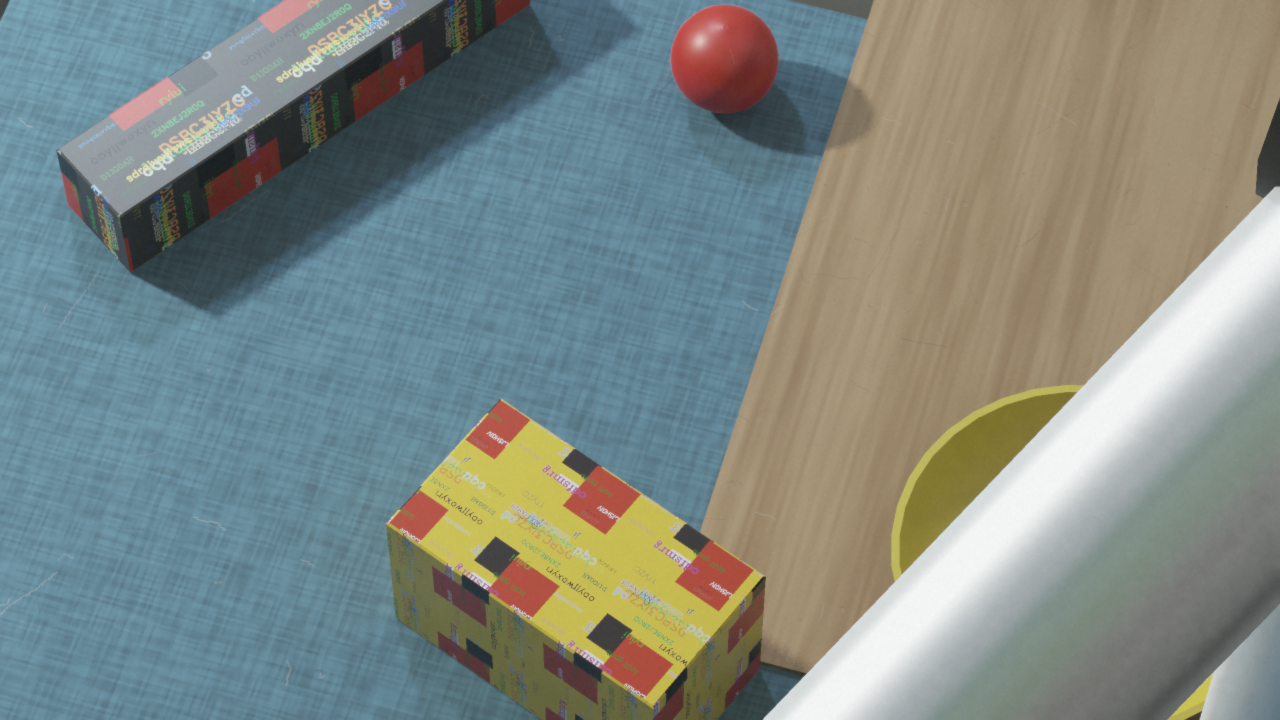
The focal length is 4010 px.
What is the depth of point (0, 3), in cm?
242.6
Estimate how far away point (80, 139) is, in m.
1.556
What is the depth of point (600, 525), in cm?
143.0
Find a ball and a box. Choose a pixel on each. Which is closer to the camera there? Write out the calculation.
Ball: at (724, 59), depth ≈ 157.8 cm
Box: at (571, 583), depth ≈ 141.8 cm
Compare the depths: 141.8 < 157.8
Closer: box
